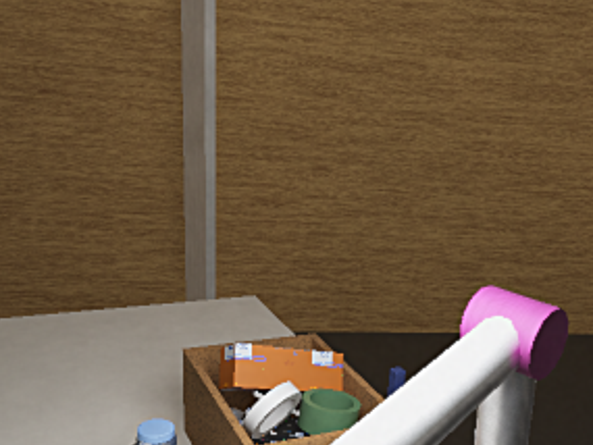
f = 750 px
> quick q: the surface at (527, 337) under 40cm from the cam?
No.
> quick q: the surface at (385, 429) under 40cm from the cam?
No.
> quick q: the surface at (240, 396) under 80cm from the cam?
No.
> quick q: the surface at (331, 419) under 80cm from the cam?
No.
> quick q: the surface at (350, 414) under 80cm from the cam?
No.
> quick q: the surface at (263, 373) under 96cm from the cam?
No.
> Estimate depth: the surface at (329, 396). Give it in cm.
127.3cm.
